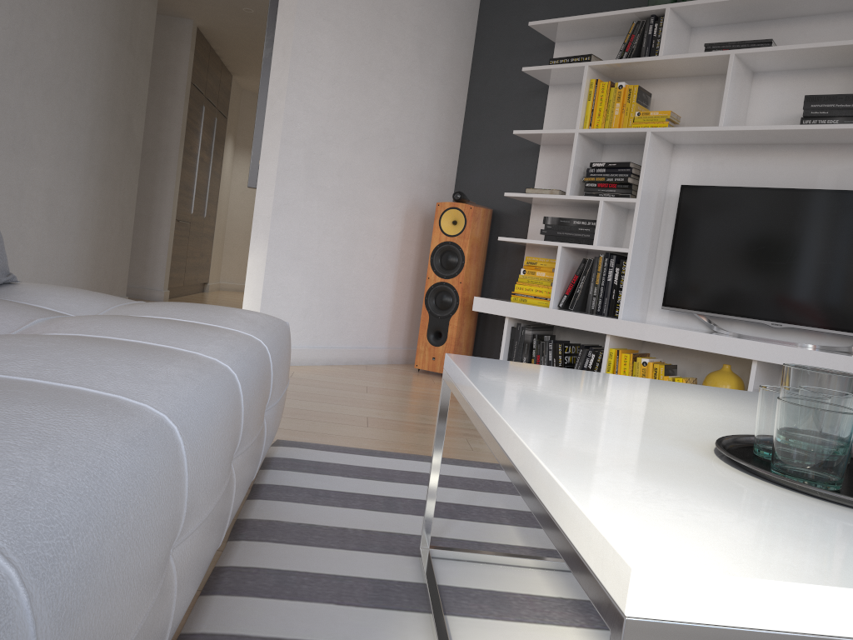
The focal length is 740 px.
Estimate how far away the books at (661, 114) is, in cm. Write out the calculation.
Opposite edges: (636, 114), (681, 117)
Physical span ≈ 22.9 cm
Span in pixels = √((681 − 636)² + (117 − 114)²) = 45 px
Distance from the camera = focal length × physical span / span in pixels = 740 × 22.9 / 45 = 376.6 cm
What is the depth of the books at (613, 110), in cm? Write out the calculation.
Opposite edges: (617, 82), (610, 128)
Physical span ≈ 24.2 cm
Span in pixels = √((617 − 610)² + (128 − 82)²) = 47 px
Distance from the camera = focal length × physical span / span in pixels = 740 × 24.2 / 47 = 381.0 cm
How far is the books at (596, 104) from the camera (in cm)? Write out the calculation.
Opposite edges: (601, 80), (592, 128)
Physical span ≈ 25.8 cm
Span in pixels = √((601 − 592)² + (128 − 80)²) = 49 px
Distance from the camera = focal length × physical span / span in pixels = 740 × 25.8 / 49 = 389.6 cm
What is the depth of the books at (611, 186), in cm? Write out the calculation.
Opposite edges: (584, 185), (638, 187)
Physical span ≈ 28.2 cm
Span in pixels = √((638 − 584)² + (187 − 185)²) = 54 px
Distance from the camera = focal length × physical span / span in pixels = 740 × 28.2 / 54 = 386.4 cm
